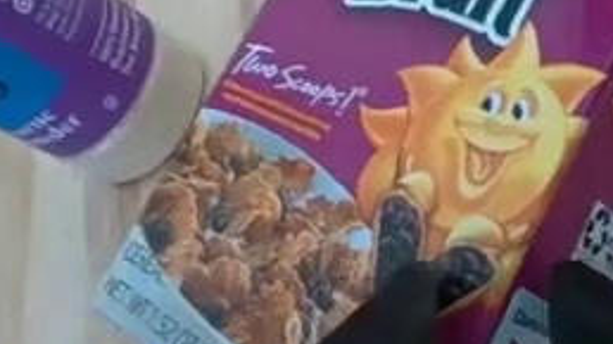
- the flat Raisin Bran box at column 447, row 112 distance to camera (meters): 0.11
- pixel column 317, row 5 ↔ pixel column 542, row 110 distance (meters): 0.05
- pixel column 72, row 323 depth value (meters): 0.22
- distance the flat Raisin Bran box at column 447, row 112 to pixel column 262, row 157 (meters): 0.04
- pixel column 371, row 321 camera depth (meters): 0.08
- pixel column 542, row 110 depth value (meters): 0.11
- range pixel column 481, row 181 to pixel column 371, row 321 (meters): 0.03
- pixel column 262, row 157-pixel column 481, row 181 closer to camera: pixel column 481, row 181
